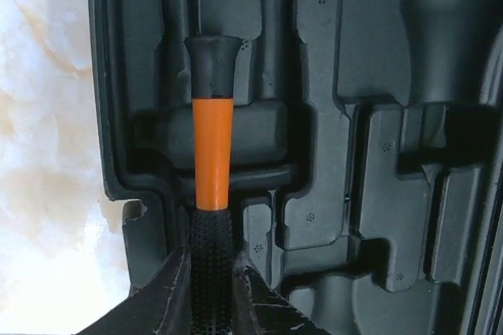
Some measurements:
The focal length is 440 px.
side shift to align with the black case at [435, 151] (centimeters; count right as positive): 8.6
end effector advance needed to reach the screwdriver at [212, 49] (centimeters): 2.2
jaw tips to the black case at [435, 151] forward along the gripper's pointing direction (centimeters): 4.2
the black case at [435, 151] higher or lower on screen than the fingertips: higher
